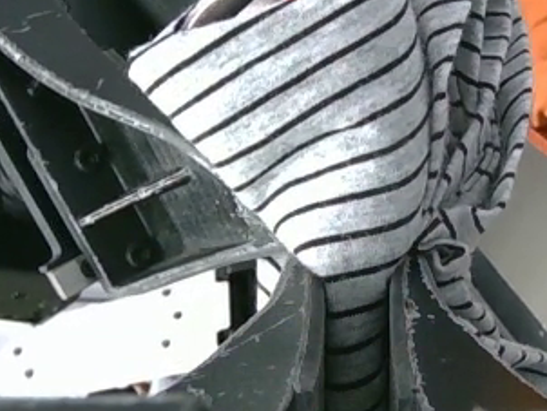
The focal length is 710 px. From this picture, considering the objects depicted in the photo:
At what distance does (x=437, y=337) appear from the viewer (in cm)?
9.3

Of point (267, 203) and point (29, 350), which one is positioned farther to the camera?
point (29, 350)

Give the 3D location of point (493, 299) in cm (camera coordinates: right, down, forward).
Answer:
(15.1, 6.5, 47.6)

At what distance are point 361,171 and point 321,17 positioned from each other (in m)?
0.026

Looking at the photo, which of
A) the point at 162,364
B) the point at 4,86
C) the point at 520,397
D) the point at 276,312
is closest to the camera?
the point at 520,397

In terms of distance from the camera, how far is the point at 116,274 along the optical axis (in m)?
0.200

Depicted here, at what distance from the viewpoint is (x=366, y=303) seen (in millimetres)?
121

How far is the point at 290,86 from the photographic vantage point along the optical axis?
0.118 meters

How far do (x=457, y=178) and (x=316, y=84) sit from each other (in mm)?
35

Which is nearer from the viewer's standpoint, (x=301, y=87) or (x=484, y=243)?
(x=301, y=87)

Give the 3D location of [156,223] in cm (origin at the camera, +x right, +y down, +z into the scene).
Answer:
(-3.0, 0.5, 19.8)

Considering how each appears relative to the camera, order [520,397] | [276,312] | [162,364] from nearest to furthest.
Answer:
[520,397]
[276,312]
[162,364]

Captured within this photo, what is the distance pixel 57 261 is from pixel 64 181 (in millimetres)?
26

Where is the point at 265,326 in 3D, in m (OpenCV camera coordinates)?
(-0.001, 0.017, 0.100)

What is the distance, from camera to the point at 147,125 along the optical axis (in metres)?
0.163

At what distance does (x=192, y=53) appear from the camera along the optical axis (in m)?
0.121

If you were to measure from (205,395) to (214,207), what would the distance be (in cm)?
9.5

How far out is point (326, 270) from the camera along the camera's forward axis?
0.120 m

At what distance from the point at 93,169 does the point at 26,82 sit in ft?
0.095

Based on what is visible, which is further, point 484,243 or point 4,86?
point 484,243

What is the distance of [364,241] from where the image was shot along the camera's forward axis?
0.118 meters

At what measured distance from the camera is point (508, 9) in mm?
136

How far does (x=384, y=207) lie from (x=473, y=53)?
38 mm
